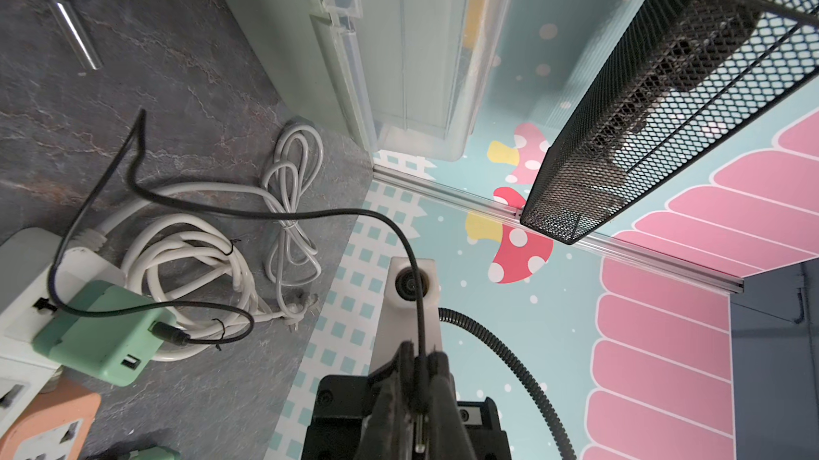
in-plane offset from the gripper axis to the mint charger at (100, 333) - Left by 0.166 meters, down by 0.041 meters
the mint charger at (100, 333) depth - 0.171 meters
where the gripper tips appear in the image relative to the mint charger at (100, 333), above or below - Below
